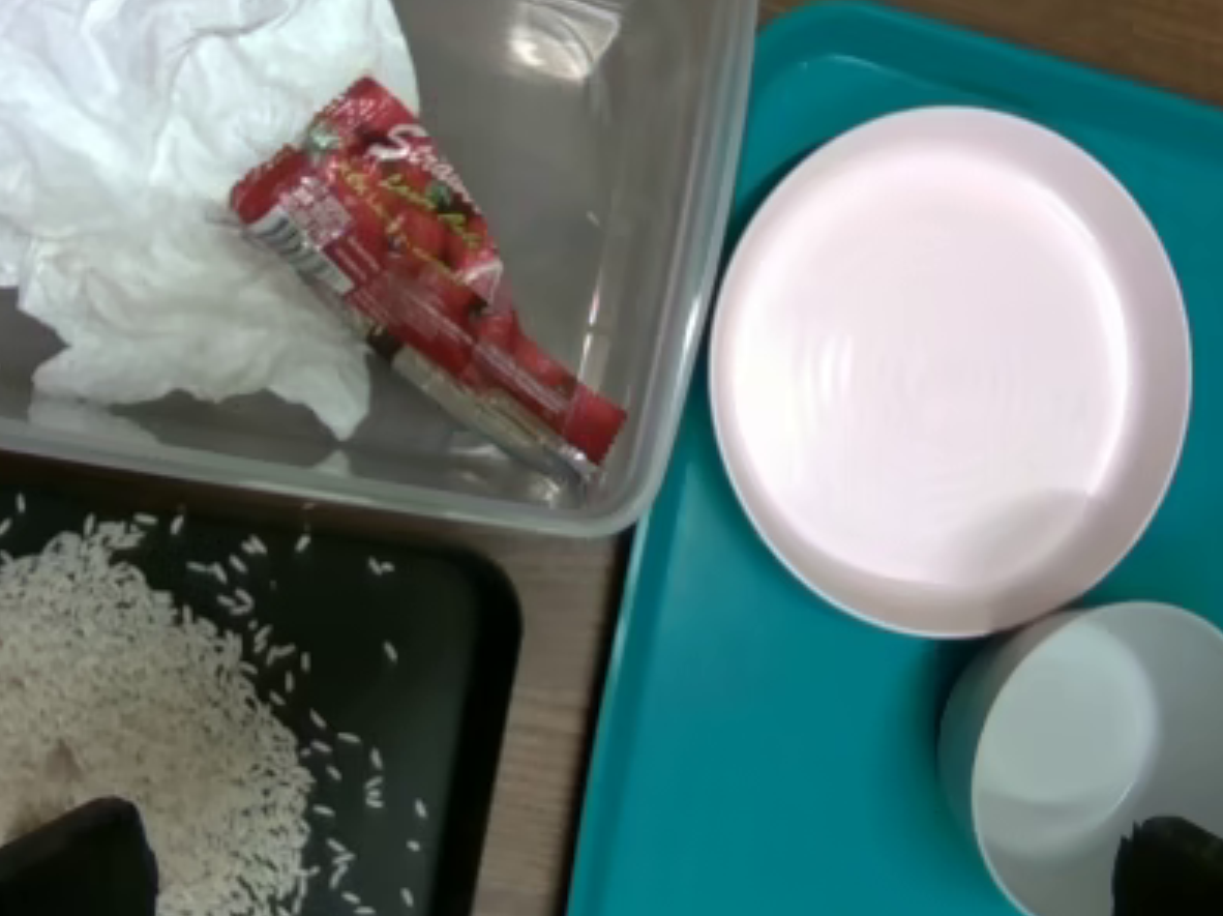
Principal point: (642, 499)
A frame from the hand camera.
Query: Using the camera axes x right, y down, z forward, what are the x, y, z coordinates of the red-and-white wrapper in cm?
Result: (-8.1, -8.7, 29.3)
